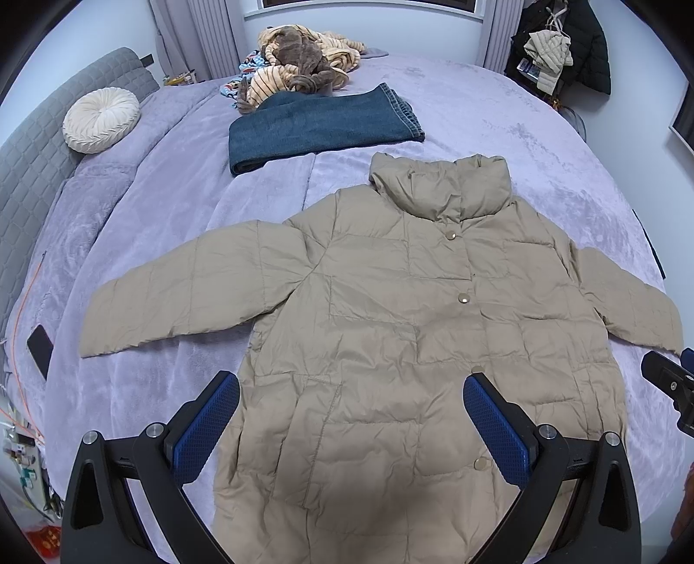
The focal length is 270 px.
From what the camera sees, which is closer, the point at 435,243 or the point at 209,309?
the point at 209,309

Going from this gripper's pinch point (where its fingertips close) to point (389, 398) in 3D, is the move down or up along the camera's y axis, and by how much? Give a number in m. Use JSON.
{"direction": "down", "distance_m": 0.065}

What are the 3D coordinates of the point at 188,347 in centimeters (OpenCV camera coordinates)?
(-21.2, 6.6, 30.2)

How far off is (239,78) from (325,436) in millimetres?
1074

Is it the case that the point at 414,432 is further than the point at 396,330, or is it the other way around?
the point at 396,330

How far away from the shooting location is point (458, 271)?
1.131 ft

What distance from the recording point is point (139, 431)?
25.1 cm

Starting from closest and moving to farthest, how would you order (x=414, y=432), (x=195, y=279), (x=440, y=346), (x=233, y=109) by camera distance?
1. (x=414, y=432)
2. (x=440, y=346)
3. (x=195, y=279)
4. (x=233, y=109)

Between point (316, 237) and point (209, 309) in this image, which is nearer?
point (209, 309)

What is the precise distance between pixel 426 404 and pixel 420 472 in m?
0.072

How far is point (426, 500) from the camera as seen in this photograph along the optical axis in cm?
20.3

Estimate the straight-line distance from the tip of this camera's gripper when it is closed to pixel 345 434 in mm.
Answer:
155

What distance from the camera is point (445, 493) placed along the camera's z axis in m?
0.204

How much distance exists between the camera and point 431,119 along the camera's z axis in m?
0.559

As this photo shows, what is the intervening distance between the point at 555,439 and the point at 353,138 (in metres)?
0.580

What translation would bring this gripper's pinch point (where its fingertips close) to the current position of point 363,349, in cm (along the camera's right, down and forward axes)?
(1.5, 2.1, 15.6)

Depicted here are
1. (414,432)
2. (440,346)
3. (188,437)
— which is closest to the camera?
(188,437)

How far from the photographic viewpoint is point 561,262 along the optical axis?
0.328m

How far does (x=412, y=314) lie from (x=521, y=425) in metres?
0.253

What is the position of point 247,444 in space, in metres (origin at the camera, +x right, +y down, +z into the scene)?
(-0.107, 0.153, 0.235)

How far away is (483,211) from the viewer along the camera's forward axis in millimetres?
363

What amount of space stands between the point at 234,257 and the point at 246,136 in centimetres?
36.0

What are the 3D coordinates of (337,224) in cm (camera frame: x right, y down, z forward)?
(-1.8, -10.3, 37.3)

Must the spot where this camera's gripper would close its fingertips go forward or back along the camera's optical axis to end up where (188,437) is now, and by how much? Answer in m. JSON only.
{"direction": "back", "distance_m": 0.066}

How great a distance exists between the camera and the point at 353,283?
0.335 m

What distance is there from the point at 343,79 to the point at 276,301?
0.760m

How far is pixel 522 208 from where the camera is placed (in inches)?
14.12
